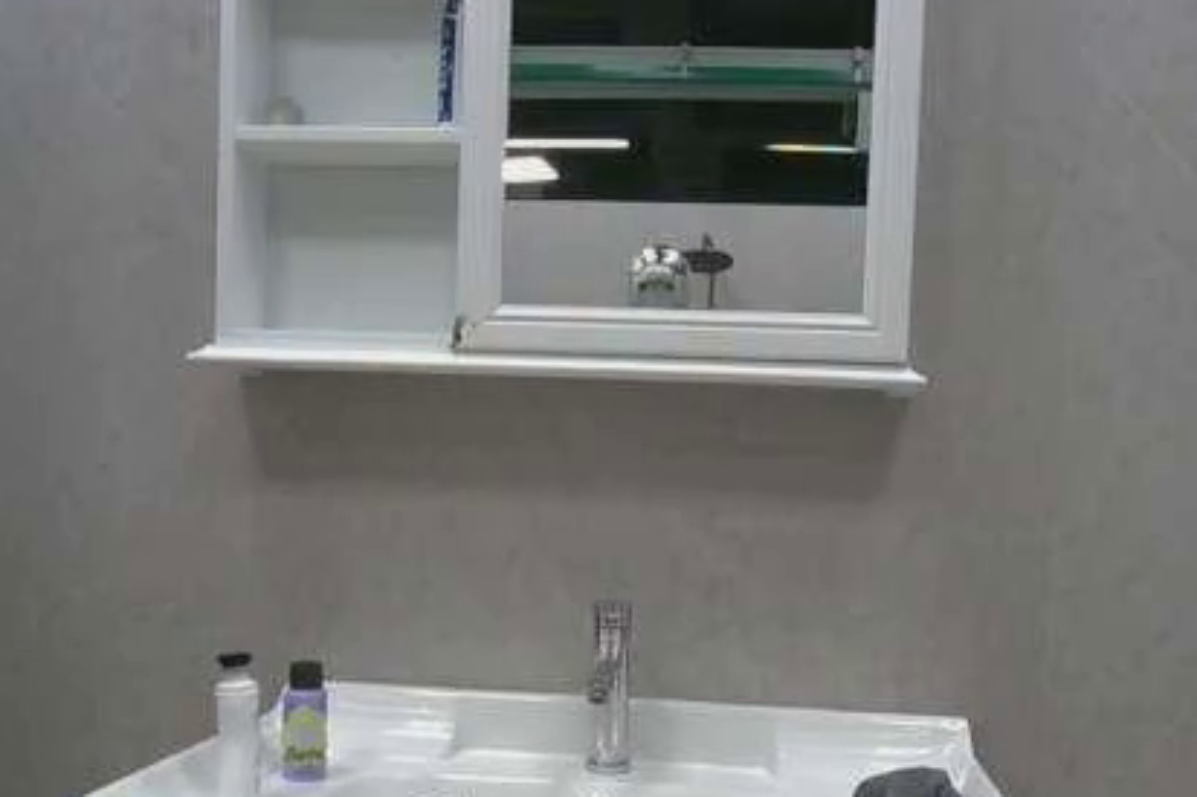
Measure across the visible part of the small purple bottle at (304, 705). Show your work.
Actual span ≈ 12.4 cm
Opposite edges: (304, 662), (304, 781)
Apparent span = 781 − 662 = 119 px
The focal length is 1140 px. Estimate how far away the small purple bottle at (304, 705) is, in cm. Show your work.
Distance = focal length × actual span ÷ apparent span = 1140 × 12.4 ÷ 119 = 118.8 cm
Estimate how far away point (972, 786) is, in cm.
114.6
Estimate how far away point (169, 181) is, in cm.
134.6
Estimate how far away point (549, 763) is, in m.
1.292
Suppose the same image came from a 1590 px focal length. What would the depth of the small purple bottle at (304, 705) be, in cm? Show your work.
Distance = focal length × actual span ÷ apparent span = 1590 × 12.4 ÷ 119 = 165.7 cm
